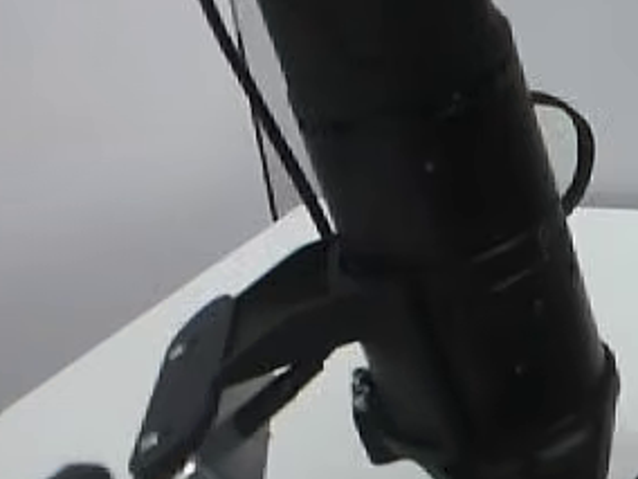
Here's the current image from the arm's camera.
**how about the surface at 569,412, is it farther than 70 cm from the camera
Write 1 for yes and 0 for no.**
0

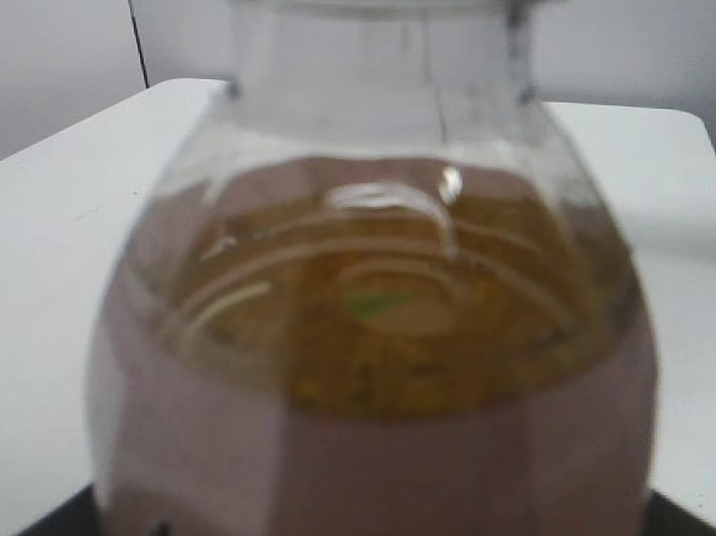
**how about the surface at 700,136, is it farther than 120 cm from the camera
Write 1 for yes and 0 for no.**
0

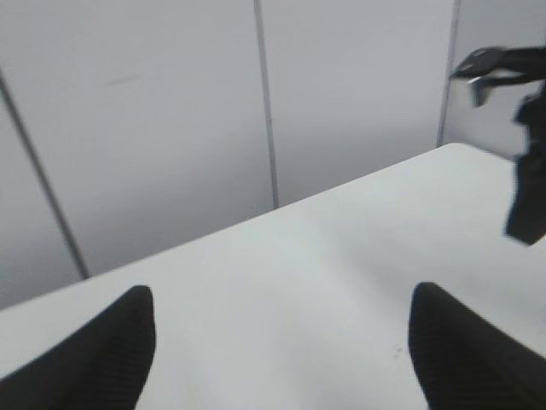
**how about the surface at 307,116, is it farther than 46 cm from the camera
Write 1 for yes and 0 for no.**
1

